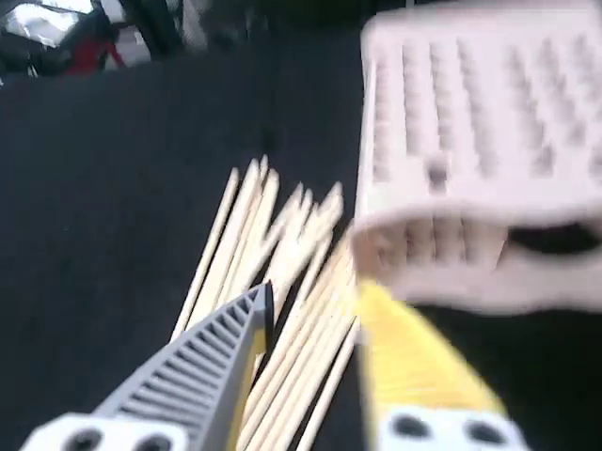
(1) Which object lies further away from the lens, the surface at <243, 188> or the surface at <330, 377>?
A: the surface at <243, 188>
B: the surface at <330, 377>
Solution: A: the surface at <243, 188>
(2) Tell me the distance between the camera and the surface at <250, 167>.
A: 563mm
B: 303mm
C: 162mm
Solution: B: 303mm
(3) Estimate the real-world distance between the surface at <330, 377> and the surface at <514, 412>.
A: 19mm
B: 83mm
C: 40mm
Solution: B: 83mm
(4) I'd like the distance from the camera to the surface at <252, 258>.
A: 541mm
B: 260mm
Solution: B: 260mm
